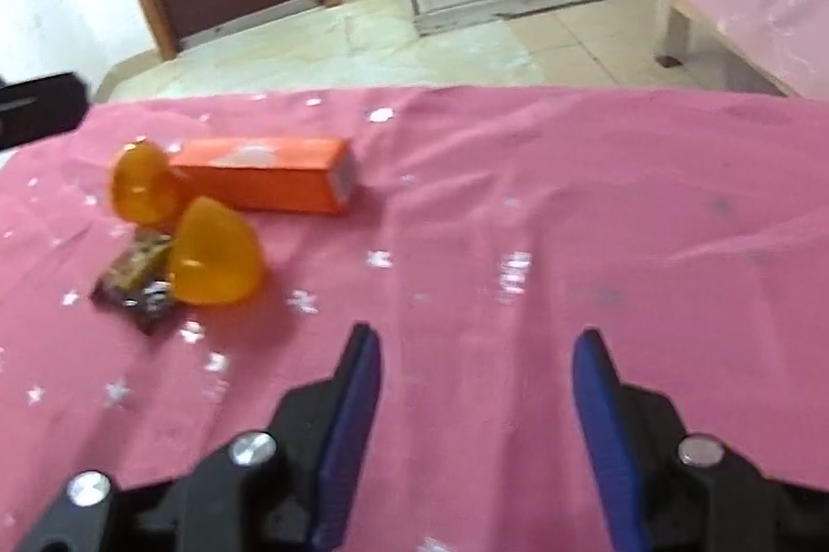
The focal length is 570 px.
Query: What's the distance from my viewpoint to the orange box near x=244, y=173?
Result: 23 cm.
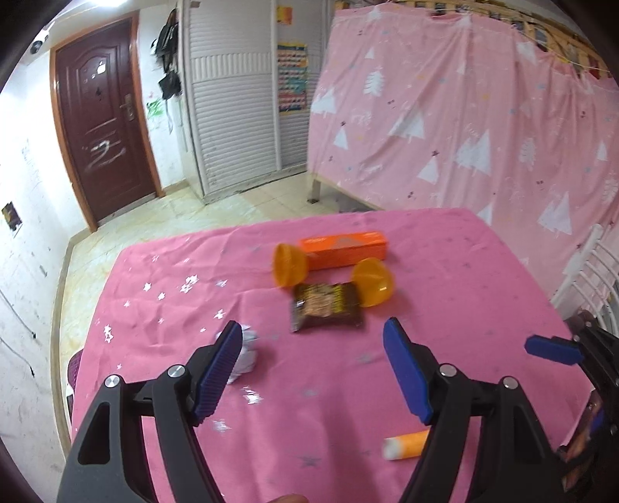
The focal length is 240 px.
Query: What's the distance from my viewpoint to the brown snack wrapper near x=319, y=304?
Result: 20 cm.
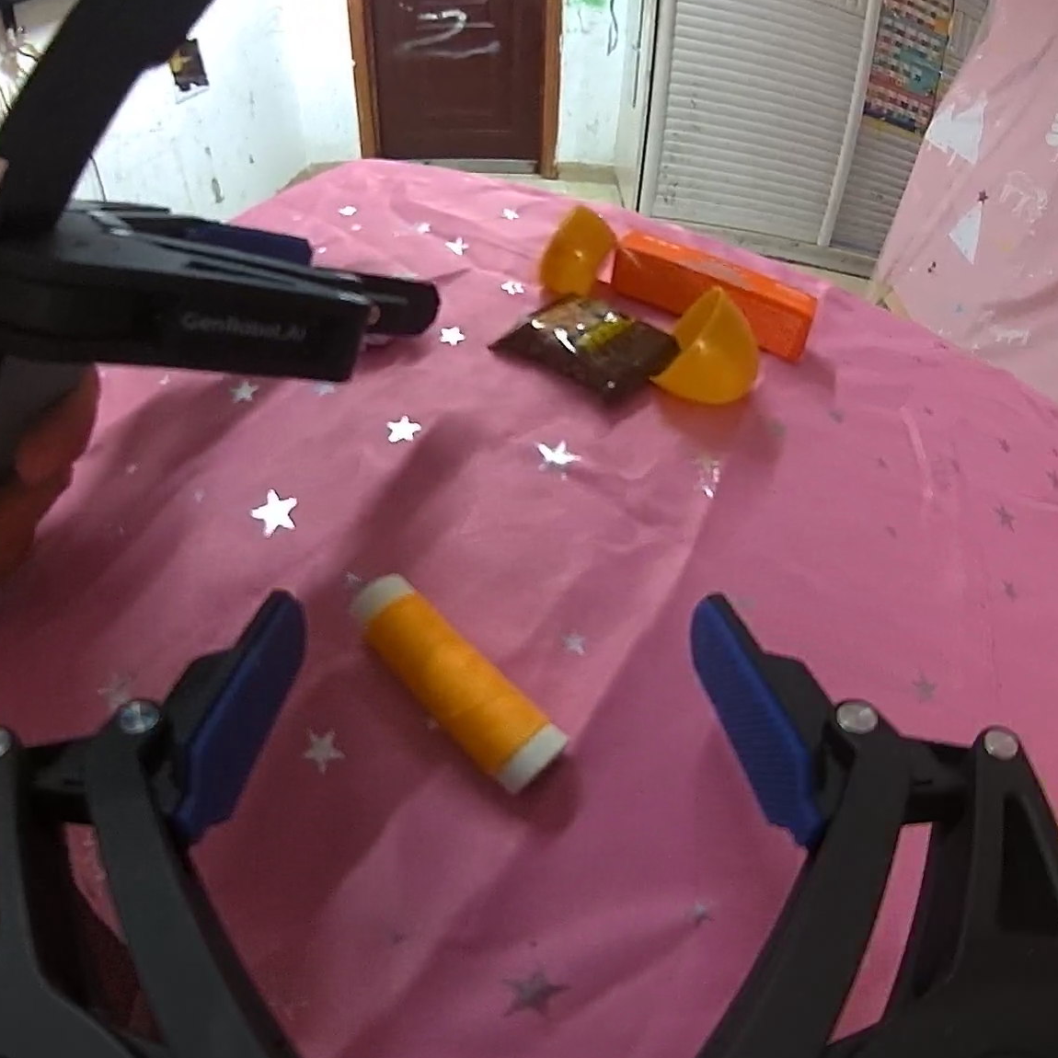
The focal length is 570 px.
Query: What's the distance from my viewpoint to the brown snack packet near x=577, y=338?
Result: 20 cm.
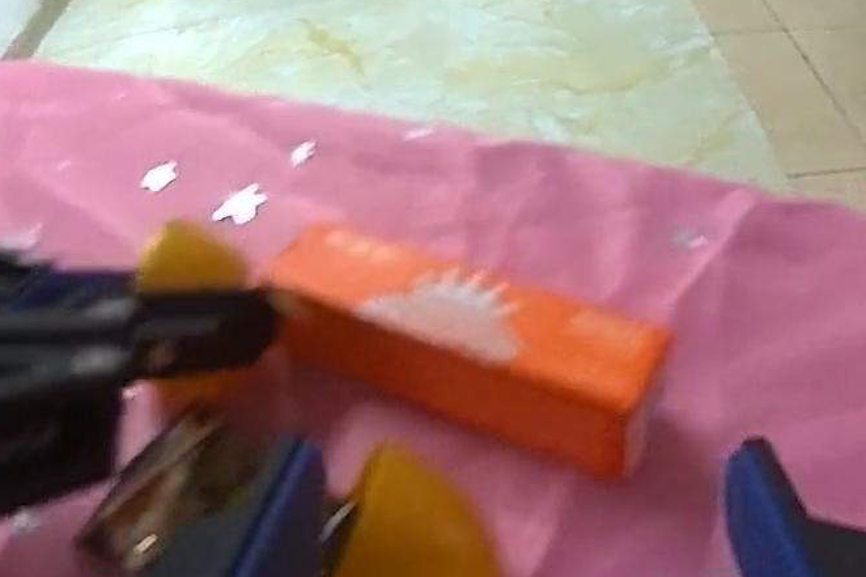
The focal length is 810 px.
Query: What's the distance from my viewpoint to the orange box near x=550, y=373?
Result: 16 cm.
